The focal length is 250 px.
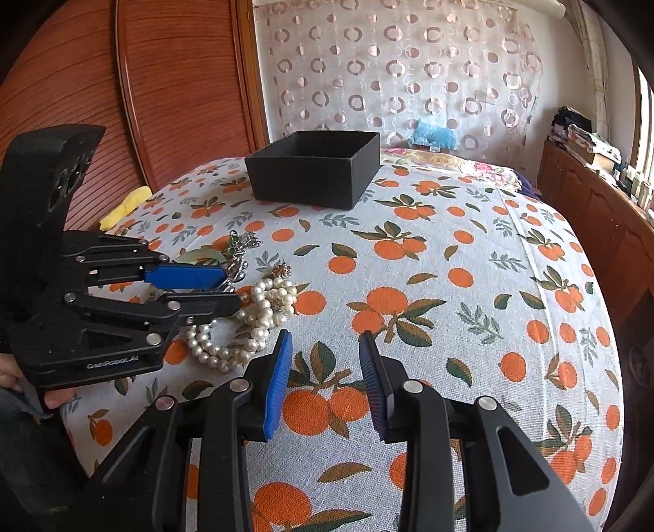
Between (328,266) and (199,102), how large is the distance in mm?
1183

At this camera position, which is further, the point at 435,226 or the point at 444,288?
the point at 435,226

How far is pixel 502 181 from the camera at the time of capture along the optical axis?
0.985m

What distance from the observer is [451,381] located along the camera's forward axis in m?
0.120

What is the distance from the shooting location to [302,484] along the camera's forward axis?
0.292 feet

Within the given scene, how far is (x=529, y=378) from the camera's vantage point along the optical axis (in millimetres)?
108

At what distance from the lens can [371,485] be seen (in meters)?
0.086

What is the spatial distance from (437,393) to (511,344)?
103 millimetres

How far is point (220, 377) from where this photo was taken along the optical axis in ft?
0.441

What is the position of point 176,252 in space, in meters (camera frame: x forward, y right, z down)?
(0.233, -0.158, -0.025)

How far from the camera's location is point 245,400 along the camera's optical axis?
72 millimetres

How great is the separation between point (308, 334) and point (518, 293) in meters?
0.164

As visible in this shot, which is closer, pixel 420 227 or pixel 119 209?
pixel 420 227

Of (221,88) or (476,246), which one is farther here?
(221,88)

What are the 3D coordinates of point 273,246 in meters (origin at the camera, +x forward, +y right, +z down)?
(0.222, -0.047, -0.027)

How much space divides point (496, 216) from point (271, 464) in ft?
0.996

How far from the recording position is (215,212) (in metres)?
0.288
